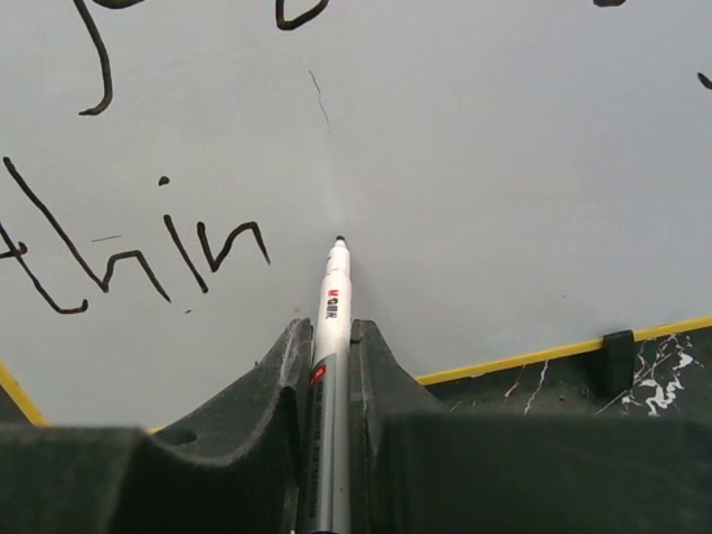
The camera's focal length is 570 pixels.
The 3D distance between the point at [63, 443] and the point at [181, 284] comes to 194 mm.
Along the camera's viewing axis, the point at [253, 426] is 78 mm out.
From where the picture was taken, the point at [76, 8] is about 161 mm away.
